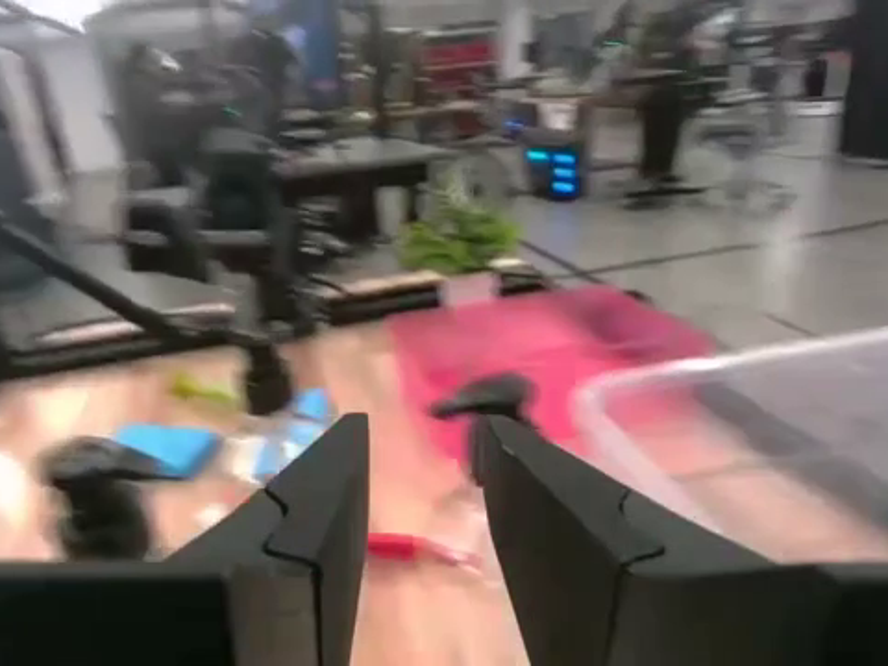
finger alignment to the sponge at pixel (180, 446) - left: 0.165 metres, down: 0.203 metres
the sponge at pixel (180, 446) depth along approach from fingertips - 0.338 metres
